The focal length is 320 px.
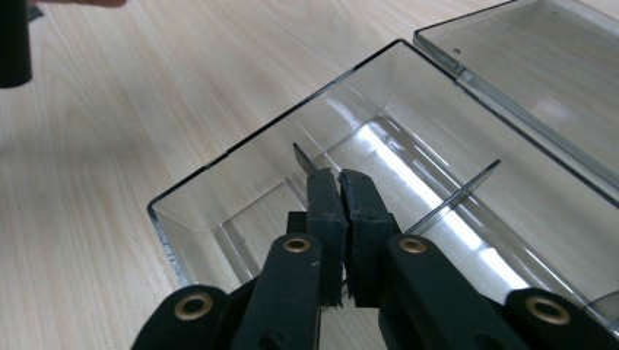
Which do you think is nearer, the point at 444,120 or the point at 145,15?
the point at 444,120

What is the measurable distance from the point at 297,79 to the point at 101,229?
136 millimetres

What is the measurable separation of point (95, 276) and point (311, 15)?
199mm

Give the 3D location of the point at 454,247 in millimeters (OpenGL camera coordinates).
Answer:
(62, -31, -135)

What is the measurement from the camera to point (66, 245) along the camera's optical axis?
0.540ft

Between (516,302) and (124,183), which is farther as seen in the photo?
(124,183)

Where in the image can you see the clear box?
(409, 181)

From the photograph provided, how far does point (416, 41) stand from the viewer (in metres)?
0.13

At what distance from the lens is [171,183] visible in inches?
6.77

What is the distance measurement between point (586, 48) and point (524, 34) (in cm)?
3.1

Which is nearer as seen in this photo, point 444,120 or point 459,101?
point 459,101

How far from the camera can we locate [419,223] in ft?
0.44

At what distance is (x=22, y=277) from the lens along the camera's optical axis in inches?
6.31

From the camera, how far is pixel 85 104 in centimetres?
20.8

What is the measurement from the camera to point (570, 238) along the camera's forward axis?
0.398 feet

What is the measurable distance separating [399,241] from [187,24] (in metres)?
0.23

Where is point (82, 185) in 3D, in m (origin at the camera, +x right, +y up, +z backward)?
(-0.129, -0.006, -0.180)

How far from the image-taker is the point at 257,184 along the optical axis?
150 millimetres
